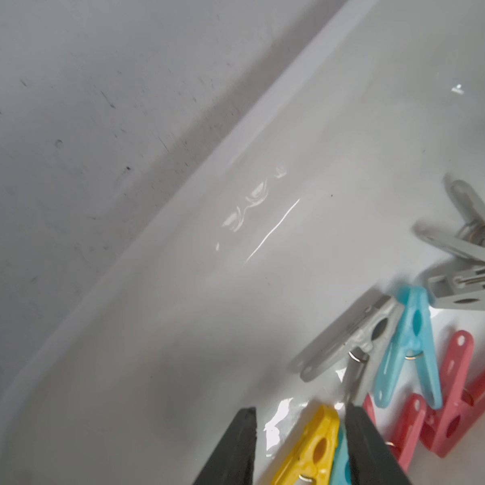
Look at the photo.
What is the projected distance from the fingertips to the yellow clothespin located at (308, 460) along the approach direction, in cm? 1.3 centimeters.
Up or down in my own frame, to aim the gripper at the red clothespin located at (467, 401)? Down.
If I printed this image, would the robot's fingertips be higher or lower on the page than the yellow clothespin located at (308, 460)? Higher.
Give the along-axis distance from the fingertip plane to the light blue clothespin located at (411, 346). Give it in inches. 1.5 inches.
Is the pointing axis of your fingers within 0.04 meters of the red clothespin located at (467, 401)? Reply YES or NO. NO.
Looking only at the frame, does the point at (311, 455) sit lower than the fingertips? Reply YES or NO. YES.
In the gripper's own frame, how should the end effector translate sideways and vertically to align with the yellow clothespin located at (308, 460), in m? 0.013 meters right, then 0.054 meters down.
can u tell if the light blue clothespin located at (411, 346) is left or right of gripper Right.
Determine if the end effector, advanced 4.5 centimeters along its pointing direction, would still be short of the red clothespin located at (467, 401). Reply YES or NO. NO.
